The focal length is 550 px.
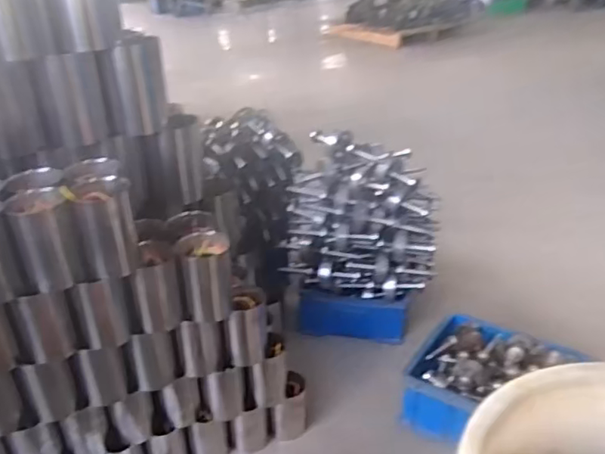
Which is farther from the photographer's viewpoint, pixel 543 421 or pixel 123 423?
pixel 123 423

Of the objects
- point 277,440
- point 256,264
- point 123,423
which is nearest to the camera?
point 123,423

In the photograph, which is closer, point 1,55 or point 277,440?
point 1,55

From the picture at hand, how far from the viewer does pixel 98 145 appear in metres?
1.046

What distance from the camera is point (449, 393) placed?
113.3 centimetres

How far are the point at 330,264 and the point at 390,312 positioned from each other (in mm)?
217

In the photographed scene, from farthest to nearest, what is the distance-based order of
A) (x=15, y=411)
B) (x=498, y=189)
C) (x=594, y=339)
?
(x=498, y=189) > (x=594, y=339) > (x=15, y=411)

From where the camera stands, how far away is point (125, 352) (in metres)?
0.913

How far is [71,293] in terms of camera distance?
2.681 ft

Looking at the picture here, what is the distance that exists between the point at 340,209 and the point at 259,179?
0.295 metres

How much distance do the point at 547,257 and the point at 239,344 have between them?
6.012 feet

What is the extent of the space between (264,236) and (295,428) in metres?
0.583

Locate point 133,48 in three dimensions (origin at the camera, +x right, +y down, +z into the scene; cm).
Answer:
(-30.7, -31.5, 101.0)

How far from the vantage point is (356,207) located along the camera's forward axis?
4.342ft

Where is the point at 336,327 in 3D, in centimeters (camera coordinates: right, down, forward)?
(8.7, 27.0, 146.4)

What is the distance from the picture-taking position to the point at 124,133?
105.8cm

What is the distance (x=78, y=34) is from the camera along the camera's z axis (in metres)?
0.955

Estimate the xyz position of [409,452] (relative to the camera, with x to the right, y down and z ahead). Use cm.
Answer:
(22.2, 47.3, 113.1)

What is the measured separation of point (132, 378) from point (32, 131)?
483 mm

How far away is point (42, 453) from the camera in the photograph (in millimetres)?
908

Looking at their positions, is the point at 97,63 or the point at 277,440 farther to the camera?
the point at 277,440

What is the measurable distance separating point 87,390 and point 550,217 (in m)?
2.219

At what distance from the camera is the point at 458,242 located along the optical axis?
258.8 cm
